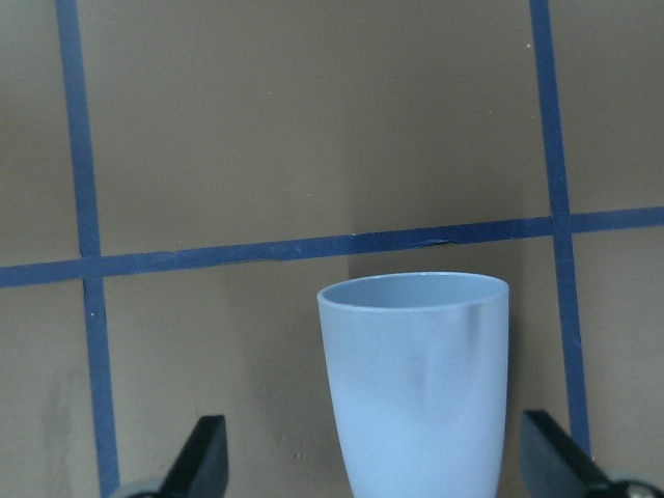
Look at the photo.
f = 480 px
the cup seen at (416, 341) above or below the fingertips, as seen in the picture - above
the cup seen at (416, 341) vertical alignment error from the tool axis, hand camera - 2.2 cm up
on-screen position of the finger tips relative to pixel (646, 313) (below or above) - below
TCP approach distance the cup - 1.7 cm
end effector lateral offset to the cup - 1.8 cm right
